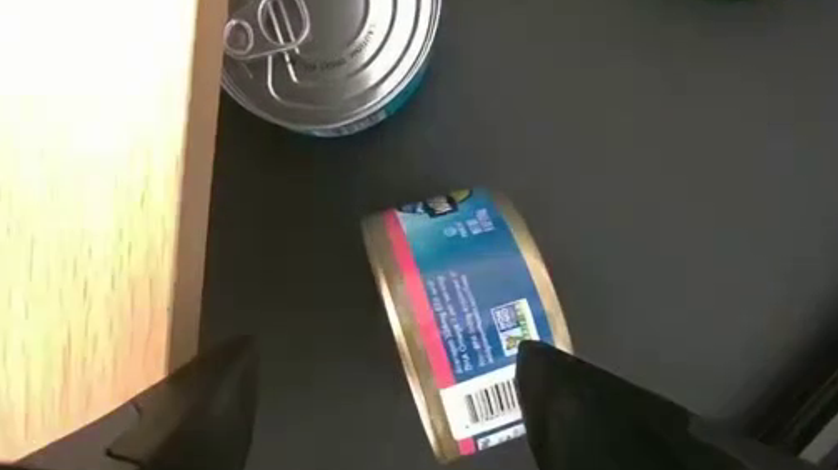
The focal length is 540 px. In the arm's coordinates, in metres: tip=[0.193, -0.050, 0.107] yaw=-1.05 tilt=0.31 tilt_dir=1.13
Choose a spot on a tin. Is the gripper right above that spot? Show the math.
Tin: at (457, 260)
Going straight down, the gripper lands at: (404, 326)
Gap right in the picture: about 0.013 m
Gap up in the picture: about 0.017 m
Picture right, in the arm's axes = (cos(yaw), sin(yaw)) = (cos(-1.05), sin(-1.05)) = (0.498, -0.867)
Picture up, in the arm's axes = (-sin(yaw), cos(yaw)) = (0.867, 0.498)
Move = gap right * picture right + gap up * picture up = 0.013 * (0.498, -0.867) + 0.017 * (0.867, 0.498) = (0.021, -0.003) m
Goal = tip + move = (0.193, -0.050) + (0.021, -0.003) = (0.214, -0.053) m
Length of the move = sqrt(0.021^2 + (-0.003)^2) = 0.021 m
Lined up (within 0.02 m)? 0.021 >= 0.02, so no
